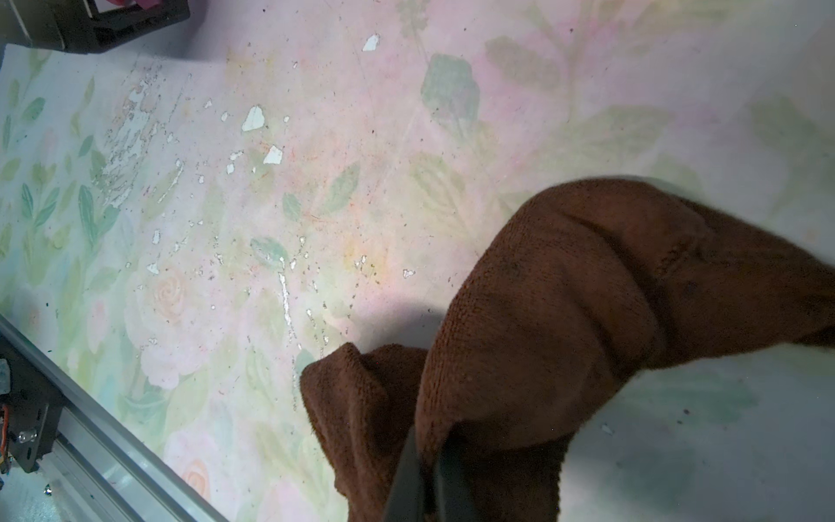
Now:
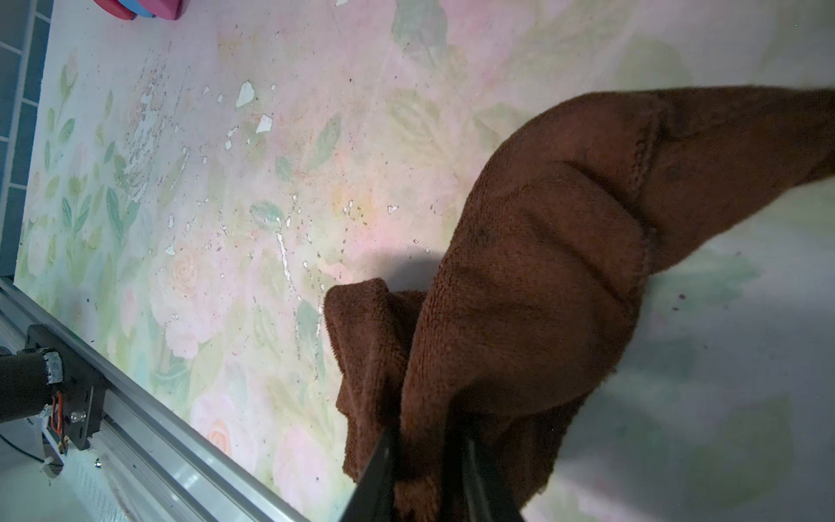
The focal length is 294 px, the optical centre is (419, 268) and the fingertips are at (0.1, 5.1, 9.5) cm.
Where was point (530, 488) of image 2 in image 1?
out of view
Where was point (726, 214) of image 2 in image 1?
[722, 345]
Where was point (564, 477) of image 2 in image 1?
out of view
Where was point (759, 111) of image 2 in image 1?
[782, 266]
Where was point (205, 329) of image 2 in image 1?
[188, 360]
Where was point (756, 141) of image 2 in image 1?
[769, 291]
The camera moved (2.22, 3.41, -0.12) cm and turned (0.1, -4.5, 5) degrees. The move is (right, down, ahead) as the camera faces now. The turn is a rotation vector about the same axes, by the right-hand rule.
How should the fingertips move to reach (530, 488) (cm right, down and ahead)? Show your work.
Match in image 1: out of view, so can't triangulate
Estimated depth ~ 11.1 cm
Right of the camera ~ 4.2 cm
Down from the camera ~ 7.8 cm
Offset = (right, down, depth) - fingertips = (4.2, 7.8, 11.1) - (0.1, 5.1, 9.5) = (4.1, 2.7, 1.6) cm
Is that point where the fingertips would close? no
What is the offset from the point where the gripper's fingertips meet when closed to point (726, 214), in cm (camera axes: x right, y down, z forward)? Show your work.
Match in image 1: (722, 345)
Lens distortion: small, but non-square pixels can throw off triangulation
Estimated depth ~ 10.0 cm
Right of the camera ~ 10.5 cm
Down from the camera ~ -1.7 cm
Offset = (right, down, depth) - fingertips = (10.5, -1.7, 10.0) - (0.1, 5.1, 9.5) = (10.4, -6.8, 0.5) cm
Is that point where the fingertips would close? no
